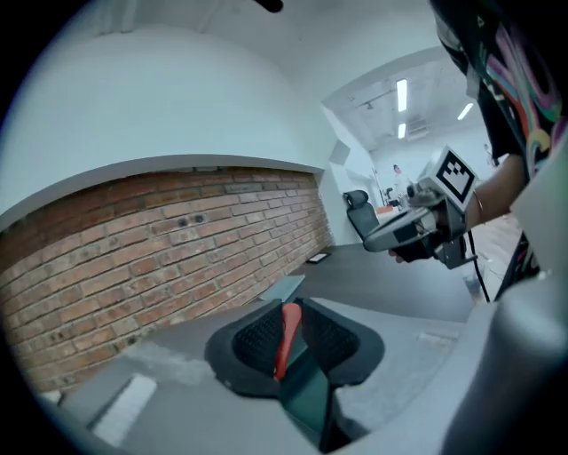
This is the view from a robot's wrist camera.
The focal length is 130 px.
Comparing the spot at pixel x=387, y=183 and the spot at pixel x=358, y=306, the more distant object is the spot at pixel x=387, y=183.
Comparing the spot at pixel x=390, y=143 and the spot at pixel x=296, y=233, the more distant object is the spot at pixel x=390, y=143.
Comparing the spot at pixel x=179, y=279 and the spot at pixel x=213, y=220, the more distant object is the spot at pixel x=213, y=220.
